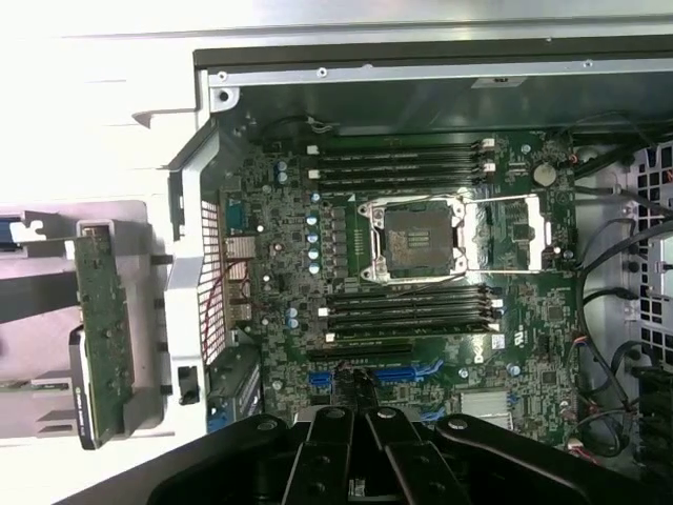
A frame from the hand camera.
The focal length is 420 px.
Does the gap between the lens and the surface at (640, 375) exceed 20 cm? yes
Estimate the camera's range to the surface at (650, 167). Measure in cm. 35.8 cm
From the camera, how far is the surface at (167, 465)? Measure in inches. 3.3 in
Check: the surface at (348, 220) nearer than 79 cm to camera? yes
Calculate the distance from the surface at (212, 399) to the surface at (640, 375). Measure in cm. 33.1 cm
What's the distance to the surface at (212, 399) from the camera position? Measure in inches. 9.8 in
